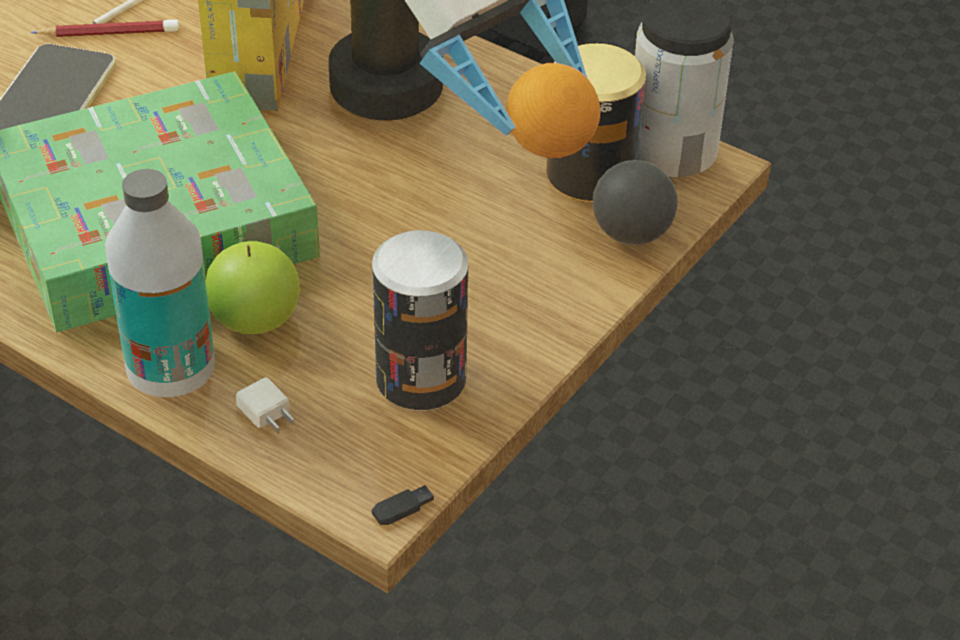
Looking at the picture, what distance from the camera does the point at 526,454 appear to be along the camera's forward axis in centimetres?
241.6

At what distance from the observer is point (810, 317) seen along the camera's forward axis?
2615 mm

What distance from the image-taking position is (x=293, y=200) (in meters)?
1.383

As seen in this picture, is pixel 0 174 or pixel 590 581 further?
pixel 590 581

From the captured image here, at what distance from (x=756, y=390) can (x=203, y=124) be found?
124.7 centimetres

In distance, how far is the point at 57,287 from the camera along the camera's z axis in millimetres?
1323

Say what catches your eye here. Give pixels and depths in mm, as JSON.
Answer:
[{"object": "pencil", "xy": [110, 28], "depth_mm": 1619}, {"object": "USB stick", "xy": [401, 505], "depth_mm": 1229}]

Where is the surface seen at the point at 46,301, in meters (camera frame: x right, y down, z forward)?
(-0.324, -0.014, 1.352)

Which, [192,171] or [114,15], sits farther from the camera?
[114,15]

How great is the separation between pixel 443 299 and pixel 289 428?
0.157 m

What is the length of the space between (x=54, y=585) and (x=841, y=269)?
122.5 centimetres

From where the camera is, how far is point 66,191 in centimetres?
138.6

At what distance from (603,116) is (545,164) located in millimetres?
112

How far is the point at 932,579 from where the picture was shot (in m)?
2.277

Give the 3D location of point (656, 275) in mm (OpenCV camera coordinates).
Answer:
(138, -35, 1410)

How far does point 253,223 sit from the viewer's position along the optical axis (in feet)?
4.476

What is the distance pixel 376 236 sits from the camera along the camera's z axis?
4.713 ft
